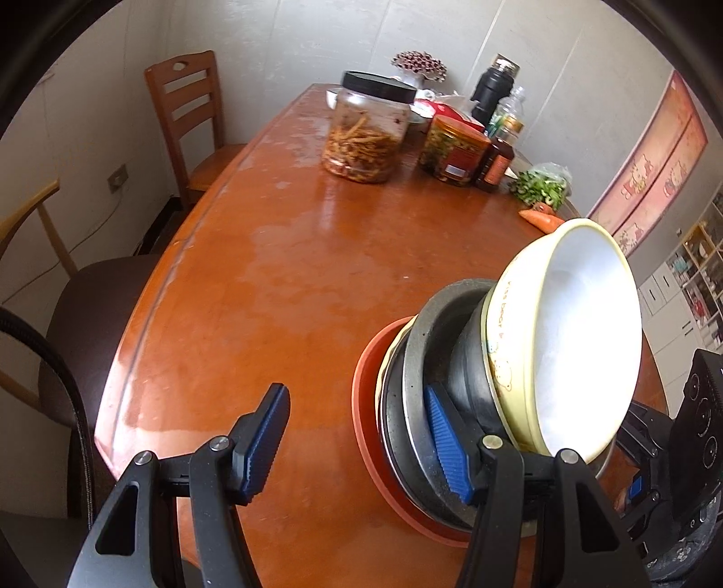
Is pixel x=356, y=544 in front of pixel x=394, y=280, as seen from the camera?
Yep
Where in the image do you see an orange wooden table, and how far from the camera (in inches)?
x=280, y=253, 9.0 inches
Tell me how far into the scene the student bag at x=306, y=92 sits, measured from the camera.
Can't see any student bag
How far does the camera sit from pixel x=509, y=397?
About 3.3 inches
